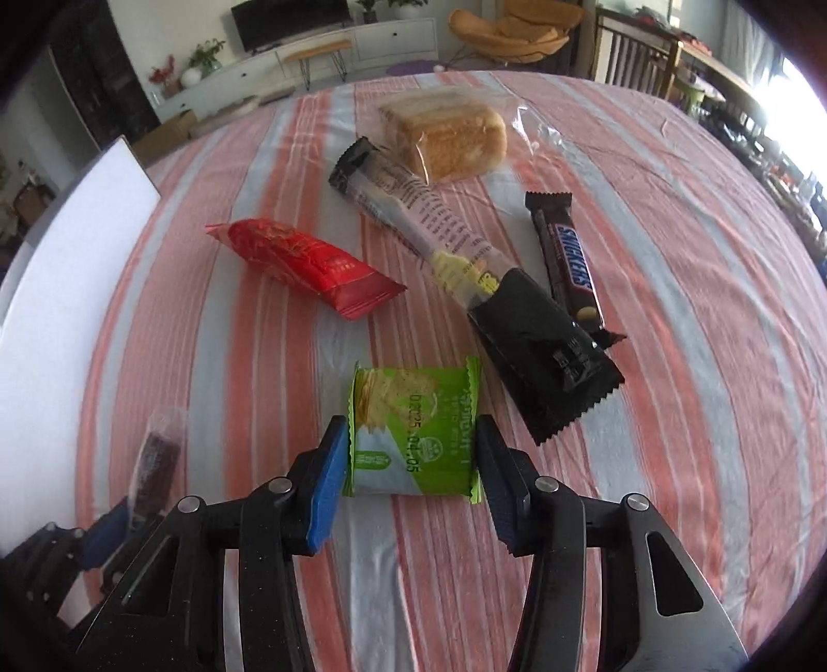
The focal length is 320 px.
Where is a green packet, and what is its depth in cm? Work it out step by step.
Location: (412, 418)
Edges: (412, 369), (412, 494)
Span in pixels = 494 - 369 = 125 px
Physical span ≈ 4.9 cm
Depth = focal length × physical span / span in pixels = 320 × 4.9 / 125 = 12.5 cm
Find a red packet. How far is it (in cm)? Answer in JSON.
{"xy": [294, 257], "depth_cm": 14.1}
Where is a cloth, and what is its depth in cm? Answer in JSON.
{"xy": [403, 605], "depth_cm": 9.5}
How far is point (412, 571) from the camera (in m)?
0.102
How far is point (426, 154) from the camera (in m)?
0.156
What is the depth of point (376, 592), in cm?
9.9
